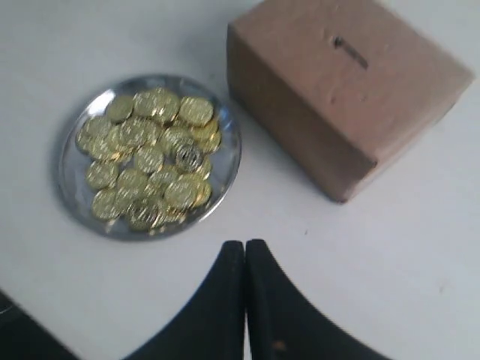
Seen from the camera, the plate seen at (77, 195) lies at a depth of 398 mm.
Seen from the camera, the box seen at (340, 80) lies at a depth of 334 mm.
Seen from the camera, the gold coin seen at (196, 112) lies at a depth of 431 mm.
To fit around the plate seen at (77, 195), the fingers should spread 199 mm.
